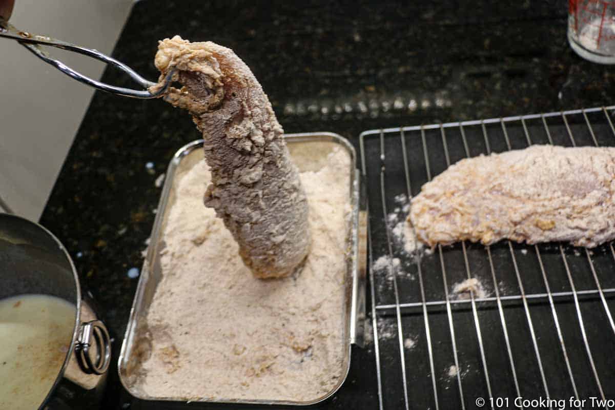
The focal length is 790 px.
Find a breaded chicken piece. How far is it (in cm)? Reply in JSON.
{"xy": [242, 154], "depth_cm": 65.0}
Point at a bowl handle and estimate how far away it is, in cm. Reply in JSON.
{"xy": [100, 344], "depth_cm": 66.8}
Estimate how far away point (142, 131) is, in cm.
95.4
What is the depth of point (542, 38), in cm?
95.7
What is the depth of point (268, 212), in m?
0.69
